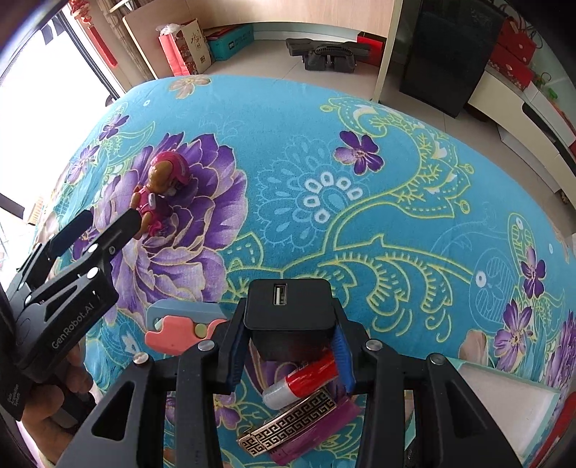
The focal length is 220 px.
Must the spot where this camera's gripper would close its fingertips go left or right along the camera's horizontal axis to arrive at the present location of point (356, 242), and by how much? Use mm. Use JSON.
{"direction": "right", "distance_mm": 50}

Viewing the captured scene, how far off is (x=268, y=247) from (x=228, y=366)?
10.2cm

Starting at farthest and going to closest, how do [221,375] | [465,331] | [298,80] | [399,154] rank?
1. [298,80]
2. [399,154]
3. [465,331]
4. [221,375]

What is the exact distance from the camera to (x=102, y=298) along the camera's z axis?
0.08m

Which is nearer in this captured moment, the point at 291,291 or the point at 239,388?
the point at 291,291

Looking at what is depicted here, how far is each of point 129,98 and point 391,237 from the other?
463mm

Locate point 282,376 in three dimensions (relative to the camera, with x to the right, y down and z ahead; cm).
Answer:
(-0.3, 9.3, 14.0)

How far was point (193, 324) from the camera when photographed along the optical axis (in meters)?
0.14

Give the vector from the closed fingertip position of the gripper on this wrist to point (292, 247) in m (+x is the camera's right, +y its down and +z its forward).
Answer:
(0.003, -0.036, 0.030)

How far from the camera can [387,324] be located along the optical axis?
14.2 cm

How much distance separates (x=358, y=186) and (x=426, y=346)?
5.44 inches

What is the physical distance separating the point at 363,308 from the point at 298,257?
5.9cm

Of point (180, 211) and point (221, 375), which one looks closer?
point (221, 375)

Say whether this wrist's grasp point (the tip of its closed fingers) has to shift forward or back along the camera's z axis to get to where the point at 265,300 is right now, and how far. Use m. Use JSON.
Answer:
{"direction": "back", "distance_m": 0.025}

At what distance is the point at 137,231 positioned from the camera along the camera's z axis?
0.419 ft

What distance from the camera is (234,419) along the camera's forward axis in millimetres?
130

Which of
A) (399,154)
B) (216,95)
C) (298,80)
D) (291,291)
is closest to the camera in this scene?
(291,291)

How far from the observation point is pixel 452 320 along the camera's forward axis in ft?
0.44

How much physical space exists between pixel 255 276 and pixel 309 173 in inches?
3.62

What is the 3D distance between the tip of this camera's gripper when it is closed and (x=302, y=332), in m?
0.04

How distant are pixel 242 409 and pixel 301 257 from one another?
12.7 cm

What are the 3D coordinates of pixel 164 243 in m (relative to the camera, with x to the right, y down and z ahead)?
(-0.108, -0.004, 0.173)

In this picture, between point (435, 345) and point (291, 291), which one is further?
point (435, 345)

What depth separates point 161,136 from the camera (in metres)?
0.21

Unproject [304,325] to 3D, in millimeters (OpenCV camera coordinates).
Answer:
(8, 34, 93)

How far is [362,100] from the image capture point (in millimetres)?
194

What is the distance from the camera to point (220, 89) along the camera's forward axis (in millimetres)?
220
